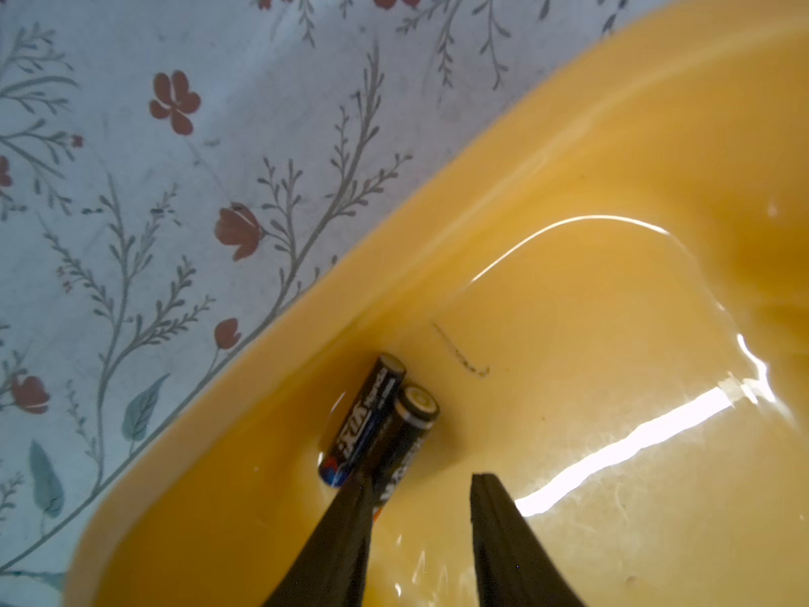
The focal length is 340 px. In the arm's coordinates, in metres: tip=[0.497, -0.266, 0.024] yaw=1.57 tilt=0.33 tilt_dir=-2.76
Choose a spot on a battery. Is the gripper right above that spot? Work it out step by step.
Battery: at (370, 409)
Where the gripper would land: (438, 453)
Error right in the picture ≈ -0.020 m
Error up in the picture ≈ 0.017 m
Picture right, in the arm's axes = (cos(yaw), sin(yaw)) = (cos(1.57), sin(1.57)) = (0.001, 1.000)
Picture up, in the arm's axes = (-sin(yaw), cos(yaw)) = (-1.000, 0.001)
Move = error right · picture right + error up · picture up = -0.020 · (0.001, 1.000) + 0.017 · (-1.000, 0.001) = (-0.017, -0.020) m
Goal = tip + move = (0.497, -0.266) + (-0.017, -0.020) = (0.480, -0.286) m
Distance to move = √((-0.017)² + (-0.020)²) = 0.026 m
Lined up (within 0.02 m)? 0.026 ≥ 0.02, so no
